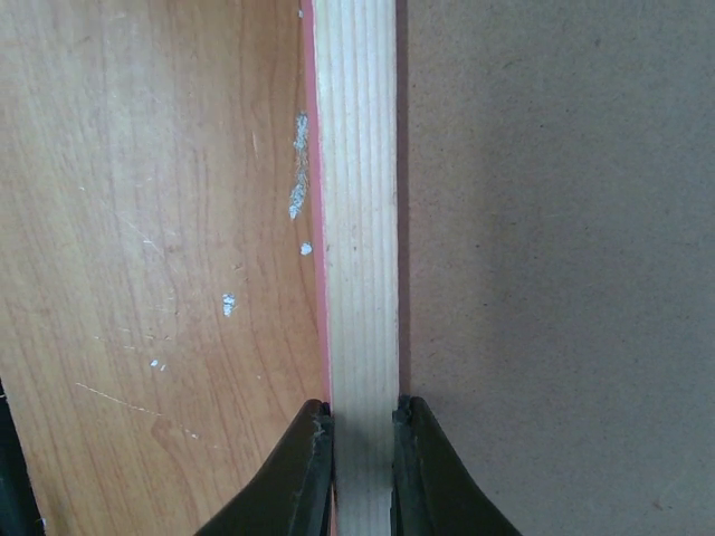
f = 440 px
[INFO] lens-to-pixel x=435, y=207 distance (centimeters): 14
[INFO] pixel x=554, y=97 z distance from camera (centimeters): 14
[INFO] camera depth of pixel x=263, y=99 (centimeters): 13
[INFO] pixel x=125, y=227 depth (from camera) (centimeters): 14
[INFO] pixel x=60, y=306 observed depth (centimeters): 14
